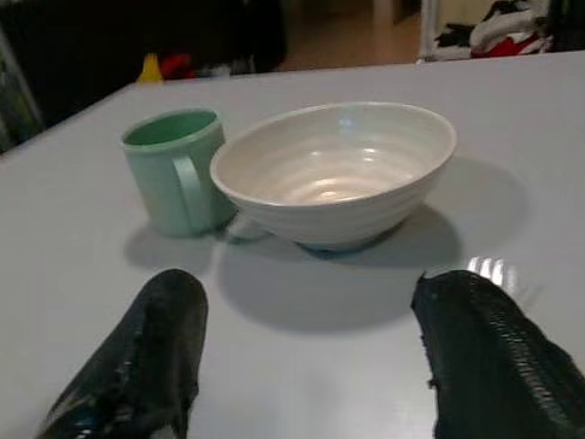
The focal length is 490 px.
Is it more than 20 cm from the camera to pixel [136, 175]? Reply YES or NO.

YES

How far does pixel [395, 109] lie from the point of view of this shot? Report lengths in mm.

Looks like 369 mm.

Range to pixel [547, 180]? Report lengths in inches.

Its depth is about 14.9 in.

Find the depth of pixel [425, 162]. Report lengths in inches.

That's 13.3 in.

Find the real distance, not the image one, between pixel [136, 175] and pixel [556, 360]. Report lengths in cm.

roughly 33.8 cm

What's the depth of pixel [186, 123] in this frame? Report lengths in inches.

Looks like 15.9 in.

